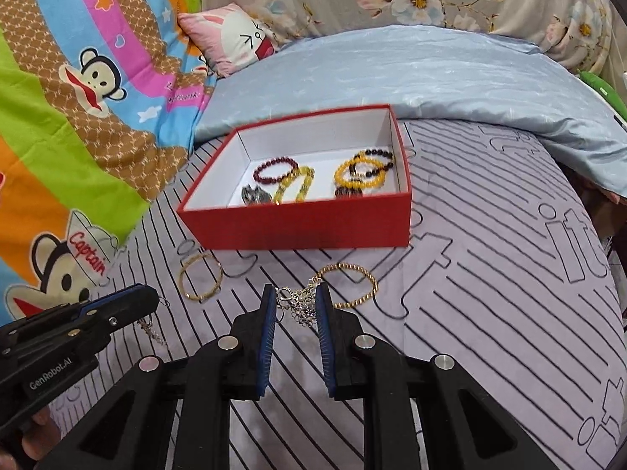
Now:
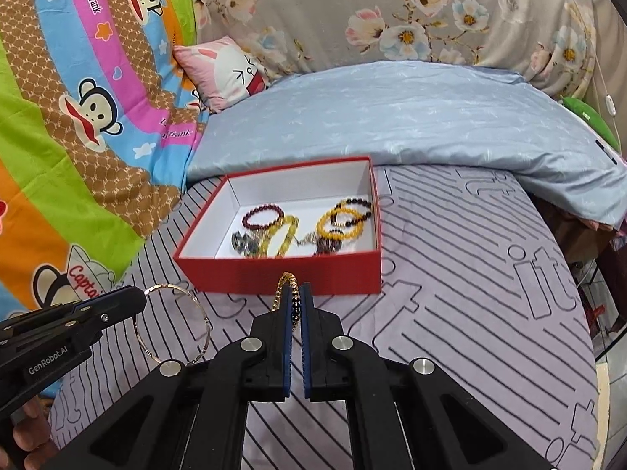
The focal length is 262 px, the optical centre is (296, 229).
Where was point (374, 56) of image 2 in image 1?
[386, 21]
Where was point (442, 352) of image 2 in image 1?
[477, 313]
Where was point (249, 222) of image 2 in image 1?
[261, 175]
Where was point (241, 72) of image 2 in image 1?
[249, 37]
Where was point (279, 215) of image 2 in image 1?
[292, 167]
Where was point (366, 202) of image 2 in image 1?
[387, 153]
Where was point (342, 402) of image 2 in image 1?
hidden
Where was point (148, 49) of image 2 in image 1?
[151, 17]
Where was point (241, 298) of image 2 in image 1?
[251, 254]
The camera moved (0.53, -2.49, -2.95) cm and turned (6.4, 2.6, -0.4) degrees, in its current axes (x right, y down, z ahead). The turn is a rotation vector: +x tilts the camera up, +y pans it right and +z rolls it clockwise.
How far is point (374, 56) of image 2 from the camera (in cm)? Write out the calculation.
In image 1: (386, 21)
Lens distortion: too large to triangulate
Estimated depth ≈ 93.2 cm
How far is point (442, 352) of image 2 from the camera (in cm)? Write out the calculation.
In image 1: (477, 313)
Lens distortion: too large to triangulate
Estimated depth ≈ 19.1 cm
